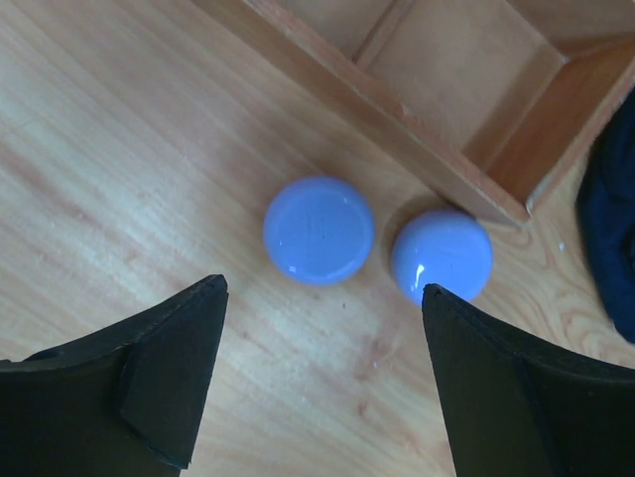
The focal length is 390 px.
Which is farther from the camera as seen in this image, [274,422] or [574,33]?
[274,422]

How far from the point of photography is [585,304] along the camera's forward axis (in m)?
0.219

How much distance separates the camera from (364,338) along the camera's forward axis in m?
0.202

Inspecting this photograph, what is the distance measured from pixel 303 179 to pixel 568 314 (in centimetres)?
17.1

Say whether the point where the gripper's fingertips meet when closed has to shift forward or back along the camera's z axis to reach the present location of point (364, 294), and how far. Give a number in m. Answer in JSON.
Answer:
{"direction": "forward", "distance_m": 0.047}

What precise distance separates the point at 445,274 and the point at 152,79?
0.155 metres

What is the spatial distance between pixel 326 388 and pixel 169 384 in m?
0.119

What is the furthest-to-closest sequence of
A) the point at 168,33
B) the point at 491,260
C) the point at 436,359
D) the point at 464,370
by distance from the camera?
the point at 491,260, the point at 168,33, the point at 436,359, the point at 464,370

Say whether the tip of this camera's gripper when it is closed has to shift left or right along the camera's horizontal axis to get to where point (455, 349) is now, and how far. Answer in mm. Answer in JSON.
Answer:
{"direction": "right", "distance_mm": 38}

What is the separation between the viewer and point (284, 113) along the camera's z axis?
0.570ft

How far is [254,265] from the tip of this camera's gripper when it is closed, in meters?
0.049

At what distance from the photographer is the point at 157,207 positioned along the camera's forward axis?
0.173 m

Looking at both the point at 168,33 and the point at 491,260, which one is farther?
the point at 491,260

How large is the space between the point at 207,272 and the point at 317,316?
0.189 ft

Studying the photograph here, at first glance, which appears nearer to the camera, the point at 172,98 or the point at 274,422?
the point at 172,98

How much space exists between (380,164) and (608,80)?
9.4 cm

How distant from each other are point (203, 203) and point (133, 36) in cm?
7.4

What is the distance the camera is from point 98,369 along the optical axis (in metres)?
0.070

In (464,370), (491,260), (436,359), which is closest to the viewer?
(464,370)

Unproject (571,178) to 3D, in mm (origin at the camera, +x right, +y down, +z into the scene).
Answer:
(130, -33, 201)

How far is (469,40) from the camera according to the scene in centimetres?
17.6

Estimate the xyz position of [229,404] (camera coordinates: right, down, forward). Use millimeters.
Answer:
(-48, 83, 198)

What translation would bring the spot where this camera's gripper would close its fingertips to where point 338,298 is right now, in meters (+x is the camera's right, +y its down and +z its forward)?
(0.008, 0.010, 0.046)

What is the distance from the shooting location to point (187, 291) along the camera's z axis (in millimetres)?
129

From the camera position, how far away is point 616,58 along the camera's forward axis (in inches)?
5.95

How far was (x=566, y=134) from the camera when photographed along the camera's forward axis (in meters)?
0.152

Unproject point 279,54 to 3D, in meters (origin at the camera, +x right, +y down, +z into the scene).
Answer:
(-0.017, -0.072, 0.148)
